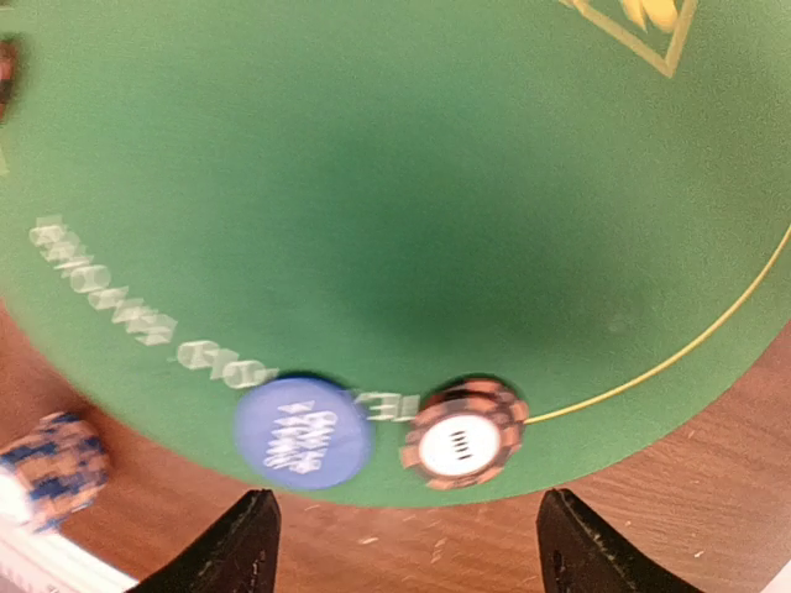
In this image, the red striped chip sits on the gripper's right.
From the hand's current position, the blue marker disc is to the left.
